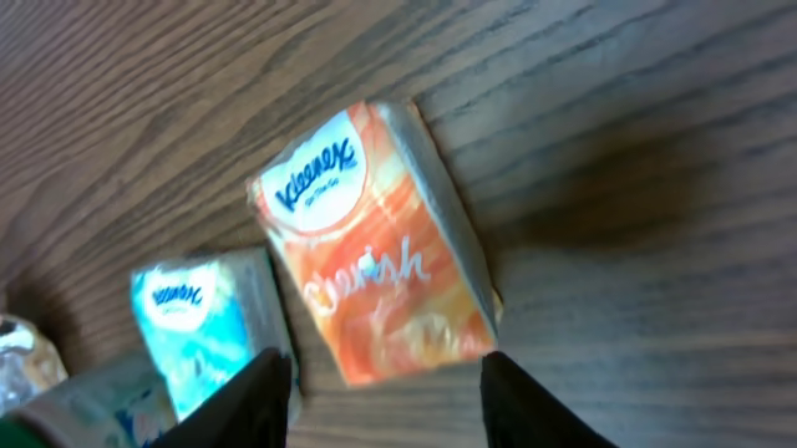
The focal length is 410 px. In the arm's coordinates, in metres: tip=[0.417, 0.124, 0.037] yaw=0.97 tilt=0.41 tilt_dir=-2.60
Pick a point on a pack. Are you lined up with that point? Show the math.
Pack: pixel (379, 249)
Spot straight below the gripper: (419, 332)
Gap right in the image ≈ -0.012 m
Gap up in the image ≈ 0.023 m
Image right, in the arm's axes = (cos(yaw), sin(yaw)) = (cos(0.97), sin(0.97)) = (0.565, 0.825)
Image up, in the arm's axes = (-sin(yaw), cos(yaw)) = (-0.825, 0.565)
Move = gap right · image right + gap up · image up = -0.012 · (0.565, 0.825) + 0.023 · (-0.825, 0.565) = (-0.026, 0.003) m
Target = tip + move = (0.417, 0.124) + (-0.026, 0.003) = (0.391, 0.127) m
Distance to move = √((-0.026)² + 0.003²) = 0.026 m
Lined up (within 0.02 m)? 0.026 ≥ 0.02, so no
